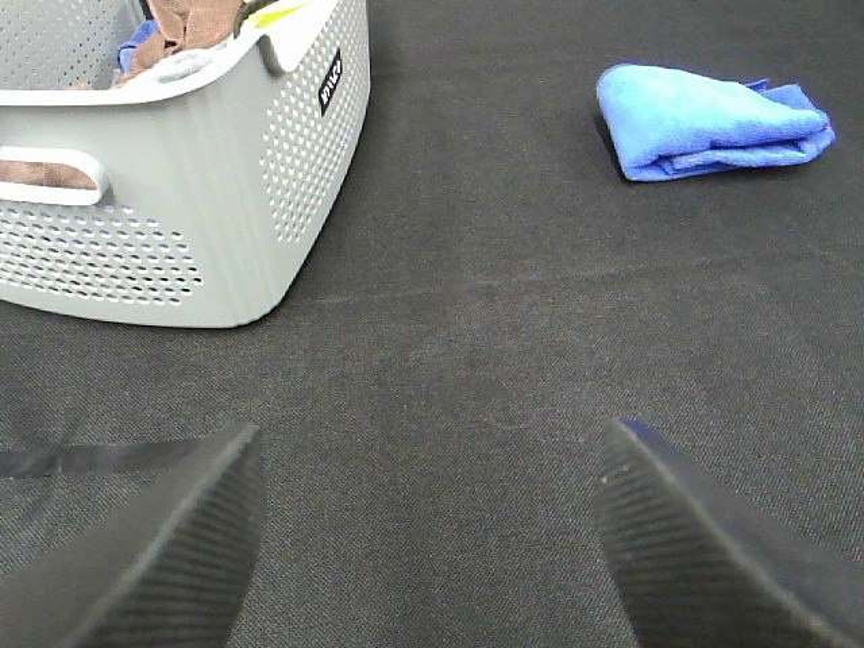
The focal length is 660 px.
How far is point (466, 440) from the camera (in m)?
0.393
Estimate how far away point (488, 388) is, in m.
0.417
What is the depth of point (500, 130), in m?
0.590
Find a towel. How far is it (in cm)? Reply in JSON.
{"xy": [713, 122], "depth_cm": 50.9}
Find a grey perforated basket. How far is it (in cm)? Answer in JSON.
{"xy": [203, 203], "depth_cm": 36.0}
